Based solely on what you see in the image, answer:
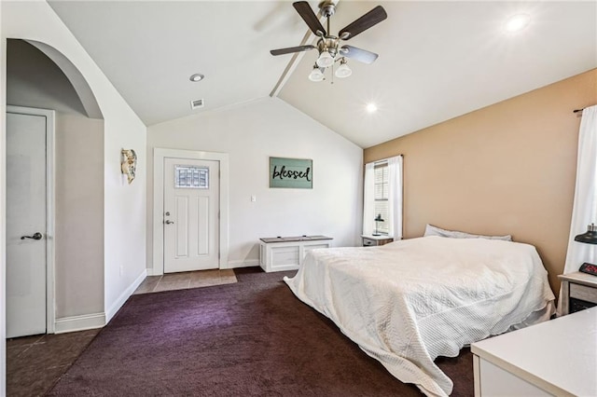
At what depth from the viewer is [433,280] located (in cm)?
197

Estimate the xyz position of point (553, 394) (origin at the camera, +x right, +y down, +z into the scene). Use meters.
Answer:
(0.60, 0.46, 0.60)

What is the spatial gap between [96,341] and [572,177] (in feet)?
15.0

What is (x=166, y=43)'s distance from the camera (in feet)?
7.34

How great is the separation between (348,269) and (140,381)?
1.75m

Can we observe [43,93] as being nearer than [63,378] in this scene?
No

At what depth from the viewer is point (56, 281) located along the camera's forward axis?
7.52ft

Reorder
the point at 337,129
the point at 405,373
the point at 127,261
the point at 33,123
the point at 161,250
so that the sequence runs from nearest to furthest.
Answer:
the point at 405,373
the point at 33,123
the point at 127,261
the point at 161,250
the point at 337,129

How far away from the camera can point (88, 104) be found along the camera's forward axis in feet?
7.48

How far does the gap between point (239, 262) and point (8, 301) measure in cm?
282

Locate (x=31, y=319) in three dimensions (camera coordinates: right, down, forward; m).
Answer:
(-2.33, 1.05, 2.23)

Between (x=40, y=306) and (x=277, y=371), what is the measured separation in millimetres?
2182

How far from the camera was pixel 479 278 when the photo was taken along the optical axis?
2.10 metres

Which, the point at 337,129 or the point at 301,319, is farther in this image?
the point at 337,129

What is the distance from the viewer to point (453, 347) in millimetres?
1829

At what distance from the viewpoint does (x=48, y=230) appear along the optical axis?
2248mm

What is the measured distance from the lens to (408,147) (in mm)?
4422

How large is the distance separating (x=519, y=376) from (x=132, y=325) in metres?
2.88

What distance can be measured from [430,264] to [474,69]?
213cm

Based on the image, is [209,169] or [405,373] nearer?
[405,373]

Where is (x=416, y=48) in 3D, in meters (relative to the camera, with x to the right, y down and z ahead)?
(1.25, -1.59, 2.71)

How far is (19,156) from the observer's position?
2.19 meters

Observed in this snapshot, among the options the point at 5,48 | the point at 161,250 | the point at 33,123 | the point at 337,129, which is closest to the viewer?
the point at 5,48
